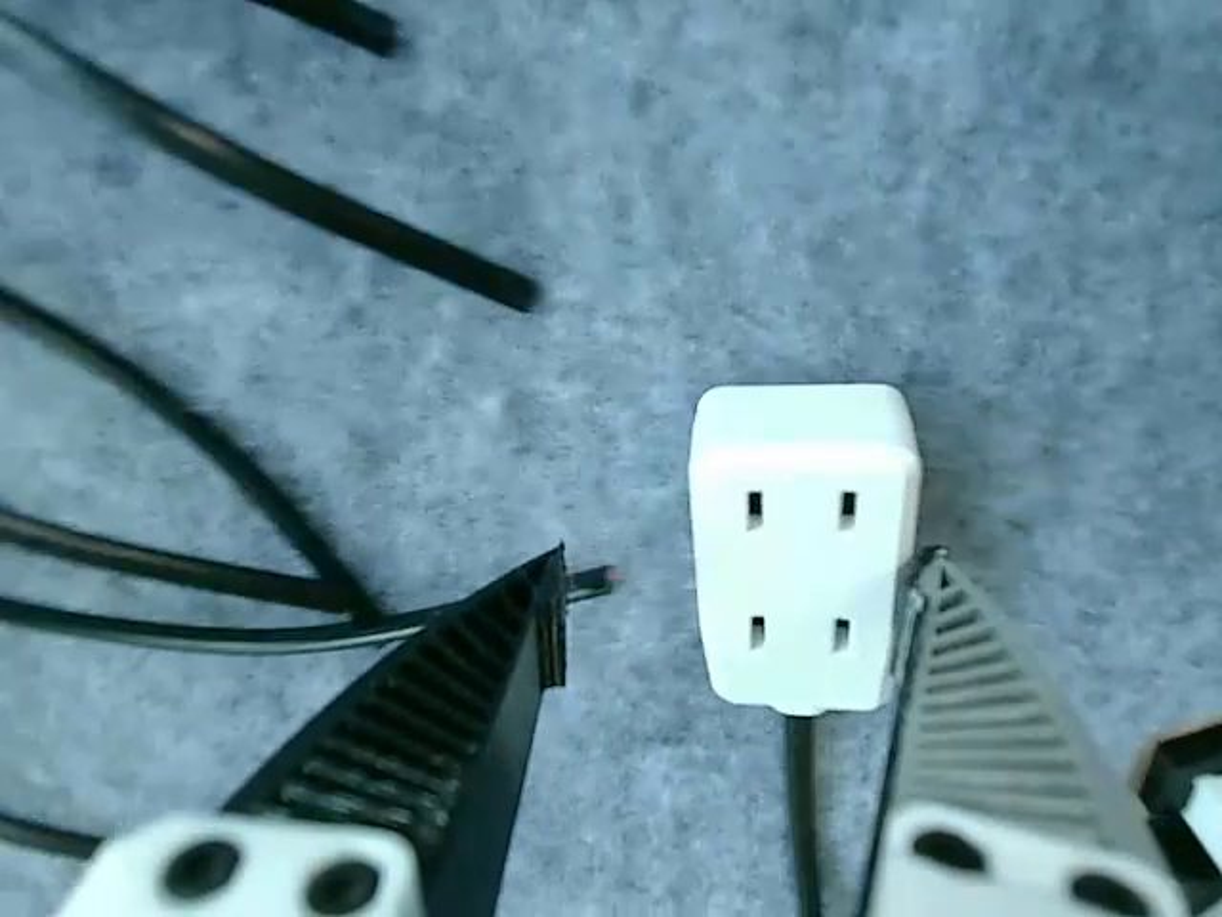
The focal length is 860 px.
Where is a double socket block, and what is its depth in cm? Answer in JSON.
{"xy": [802, 478], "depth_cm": 11.2}
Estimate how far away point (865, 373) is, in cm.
12.7
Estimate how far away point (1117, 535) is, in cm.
13.4
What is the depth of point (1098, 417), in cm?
12.7
